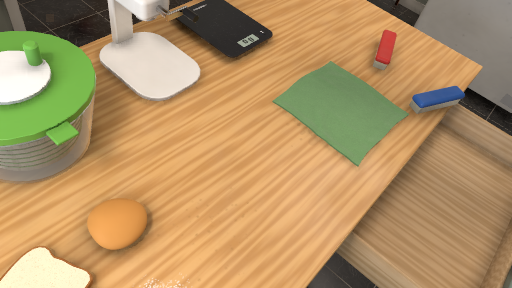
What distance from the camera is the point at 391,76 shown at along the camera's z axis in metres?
1.06

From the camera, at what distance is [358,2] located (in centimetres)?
127.7

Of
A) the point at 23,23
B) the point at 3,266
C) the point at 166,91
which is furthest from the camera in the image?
the point at 23,23

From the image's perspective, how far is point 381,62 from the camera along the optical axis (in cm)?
104.6

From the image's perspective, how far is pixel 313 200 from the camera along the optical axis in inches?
29.98

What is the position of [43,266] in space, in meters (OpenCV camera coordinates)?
(-0.313, 0.180, 0.588)

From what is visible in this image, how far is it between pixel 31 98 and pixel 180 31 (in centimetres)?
48.8

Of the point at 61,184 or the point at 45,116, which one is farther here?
the point at 61,184

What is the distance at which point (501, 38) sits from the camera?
7.543 feet

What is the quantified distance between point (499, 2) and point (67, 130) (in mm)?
2423

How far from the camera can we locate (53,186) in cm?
68.6

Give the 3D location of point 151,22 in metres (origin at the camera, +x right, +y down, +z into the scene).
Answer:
(-0.268, -0.312, 1.024)

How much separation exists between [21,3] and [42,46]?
6.906ft

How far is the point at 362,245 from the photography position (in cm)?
80.8

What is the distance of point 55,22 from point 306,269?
2281mm

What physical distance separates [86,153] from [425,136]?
736mm

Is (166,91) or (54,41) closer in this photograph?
(54,41)

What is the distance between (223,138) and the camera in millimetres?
820

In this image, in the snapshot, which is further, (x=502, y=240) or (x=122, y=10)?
(x=502, y=240)

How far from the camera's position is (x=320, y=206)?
756 millimetres

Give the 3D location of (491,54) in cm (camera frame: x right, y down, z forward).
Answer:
(140.3, -53.3, 237.8)

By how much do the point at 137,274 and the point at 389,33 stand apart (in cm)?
90.8

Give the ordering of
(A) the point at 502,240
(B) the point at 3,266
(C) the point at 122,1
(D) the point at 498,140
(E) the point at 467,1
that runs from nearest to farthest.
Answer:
(B) the point at 3,266
(C) the point at 122,1
(A) the point at 502,240
(D) the point at 498,140
(E) the point at 467,1
